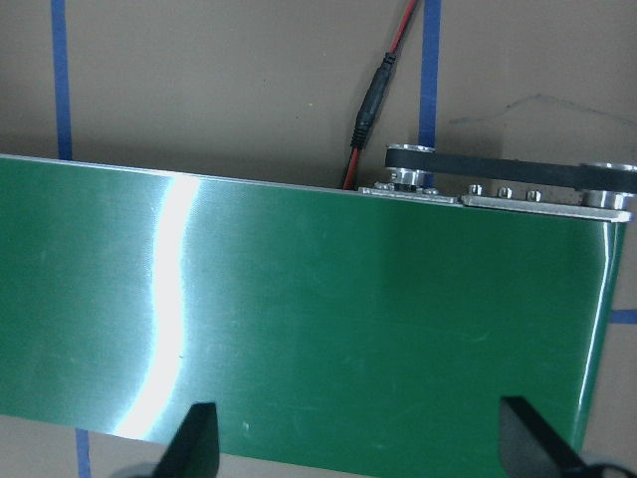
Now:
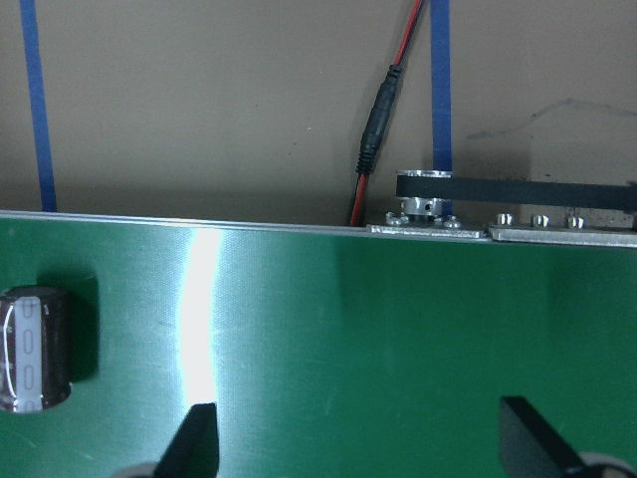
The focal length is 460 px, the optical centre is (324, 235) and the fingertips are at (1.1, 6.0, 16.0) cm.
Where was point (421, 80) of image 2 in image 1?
[412, 68]
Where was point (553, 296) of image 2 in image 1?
[514, 257]
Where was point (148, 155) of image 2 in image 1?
[162, 118]
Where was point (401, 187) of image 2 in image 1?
[390, 159]
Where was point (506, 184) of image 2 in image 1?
[481, 160]
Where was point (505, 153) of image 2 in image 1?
[481, 138]
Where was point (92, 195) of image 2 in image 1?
[106, 152]
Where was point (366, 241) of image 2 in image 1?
[357, 200]
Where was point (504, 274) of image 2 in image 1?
[472, 234]
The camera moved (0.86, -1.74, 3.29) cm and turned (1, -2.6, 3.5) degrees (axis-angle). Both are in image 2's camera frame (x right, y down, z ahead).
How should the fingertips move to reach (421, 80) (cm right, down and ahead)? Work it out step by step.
Same point in image 1: (412, 68)
Lens distortion: small
With the camera's turn undone = (412, 68) rotated by (-1, 2.6, -3.5) degrees = (423, 70)
Shift in y = 70 - 80 = -10 px
Pixels from centre = 70 - 235 = -165 px
Depth = (focal length * move down - pixels from centre * move ahead) / shift = (460 * (-1.74) - (-165) * 3.29) / (-10) = (-800.4 - (-542.85)) / (-10) = -257.55 / (-10) = 25.8 cm
Right of the camera = (x - centre x) * depth / focal length = (421 - 324) * 25.8 / 460 = 5.4 cm
Down from the camera = (y - centre y) * depth / focal length = (80 - 235) * 25.8 / 460 = -8.7 cm
From the fingertips = (right, down, depth) - fingertips = (5.4, -8.7, 25.8) - (1.1, 6.0, 16.0) = (4.3, -14.7, 9.8) cm
Is that point where the fingertips would close? no
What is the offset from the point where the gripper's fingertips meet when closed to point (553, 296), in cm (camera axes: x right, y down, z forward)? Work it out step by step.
Same point in image 1: (514, 257)
Lens distortion: small
With the camera's turn undone = (514, 257) rotated by (-1, 2.6, -3.5) degrees = (540, 253)
Shift in y = 253 - 296 = -43 px
Pixels from centre = 253 - 235 = 18 px
Depth = (focal length * move down - pixels from centre * move ahead) / shift = (460 * (-1.74) - 18 * 3.29) / (-43) = (-800.4 - 59.22) / (-43) = -859.62 / (-43) = 20.0 cm
Right of the camera = (x - centre x) * depth / focal length = (553 - 324) * 20.0 / 460 = 10.0 cm
Down from the camera = (y - centre y) * depth / focal length = (296 - 235) * 20.0 / 460 = 2.7 cm
From the fingertips = (right, down, depth) - fingertips = (10.0, 2.7, 20.0) - (1.1, 6.0, 16.0) = (8.9, -3.3, 4.0) cm
Is that point where the fingertips would close? no
